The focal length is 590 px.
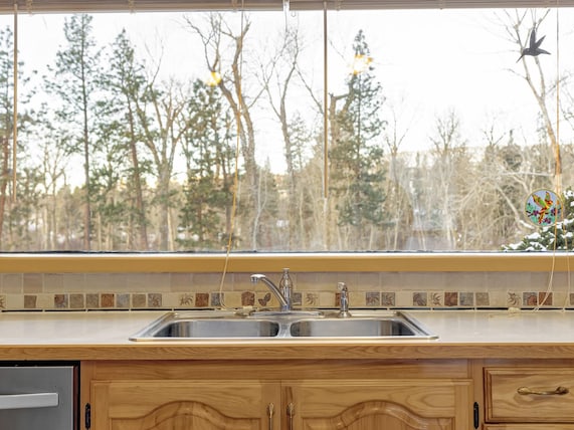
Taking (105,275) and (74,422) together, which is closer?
(74,422)

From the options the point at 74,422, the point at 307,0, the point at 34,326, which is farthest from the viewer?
the point at 307,0

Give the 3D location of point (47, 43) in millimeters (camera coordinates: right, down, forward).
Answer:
(-974, -697, 2399)

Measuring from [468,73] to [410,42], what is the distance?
0.88 feet

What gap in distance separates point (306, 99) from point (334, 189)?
1.24 feet

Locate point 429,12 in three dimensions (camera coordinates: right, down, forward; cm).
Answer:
(58, -82, 238)

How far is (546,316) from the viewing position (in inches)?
81.8

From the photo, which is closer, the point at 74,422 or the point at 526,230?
the point at 74,422

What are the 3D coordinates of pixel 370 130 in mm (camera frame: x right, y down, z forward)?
(335, -341, 2360)

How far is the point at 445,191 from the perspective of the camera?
2341 millimetres

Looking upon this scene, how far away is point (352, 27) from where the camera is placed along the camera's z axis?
237 cm

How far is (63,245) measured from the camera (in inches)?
92.9

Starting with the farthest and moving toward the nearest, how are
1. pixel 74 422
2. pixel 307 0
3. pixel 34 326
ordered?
pixel 307 0
pixel 34 326
pixel 74 422

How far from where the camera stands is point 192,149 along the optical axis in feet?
7.77

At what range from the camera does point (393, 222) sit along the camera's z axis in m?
2.34

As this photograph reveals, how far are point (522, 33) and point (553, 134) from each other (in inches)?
16.7

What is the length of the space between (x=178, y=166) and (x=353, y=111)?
2.42 feet

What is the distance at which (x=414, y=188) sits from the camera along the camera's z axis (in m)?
2.35

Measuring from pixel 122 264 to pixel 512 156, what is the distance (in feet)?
5.17

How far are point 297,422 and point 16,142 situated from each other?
160 cm

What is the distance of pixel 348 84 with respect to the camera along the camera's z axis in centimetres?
236

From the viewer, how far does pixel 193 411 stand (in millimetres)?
1614
